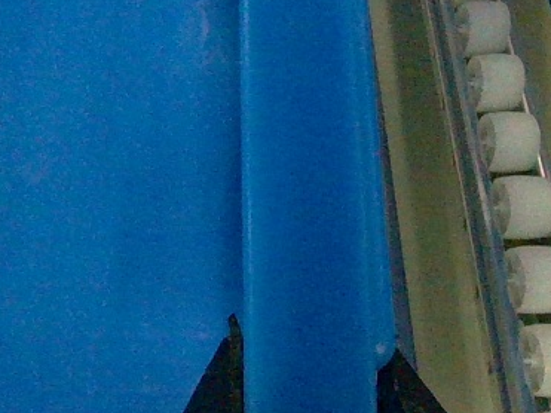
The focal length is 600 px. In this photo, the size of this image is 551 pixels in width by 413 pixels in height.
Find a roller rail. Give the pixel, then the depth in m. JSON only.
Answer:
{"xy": [523, 208], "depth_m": 0.267}

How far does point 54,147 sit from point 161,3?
8.2cm

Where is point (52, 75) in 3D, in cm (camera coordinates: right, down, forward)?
(-9.5, -5.6, 24.7)

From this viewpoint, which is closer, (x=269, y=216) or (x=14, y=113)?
(x=269, y=216)

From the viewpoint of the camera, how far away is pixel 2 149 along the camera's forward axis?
0.240m

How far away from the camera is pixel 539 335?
0.256m

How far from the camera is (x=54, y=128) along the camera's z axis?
239 millimetres

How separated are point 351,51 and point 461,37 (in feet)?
0.919

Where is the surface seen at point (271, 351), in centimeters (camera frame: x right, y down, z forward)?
(-0.1, 1.7, 7.0)

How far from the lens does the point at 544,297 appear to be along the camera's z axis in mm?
263

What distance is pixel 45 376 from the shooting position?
0.212m

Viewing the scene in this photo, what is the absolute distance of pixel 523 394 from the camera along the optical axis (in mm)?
253

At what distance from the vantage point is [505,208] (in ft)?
0.884

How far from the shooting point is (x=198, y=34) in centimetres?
26.5

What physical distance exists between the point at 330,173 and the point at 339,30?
0.019 meters

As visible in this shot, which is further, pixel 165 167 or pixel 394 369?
pixel 165 167

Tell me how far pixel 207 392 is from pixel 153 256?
6.30 inches
